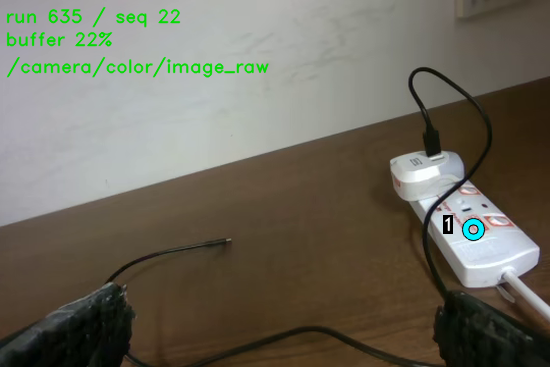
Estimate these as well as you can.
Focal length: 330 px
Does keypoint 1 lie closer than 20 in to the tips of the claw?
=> Yes.
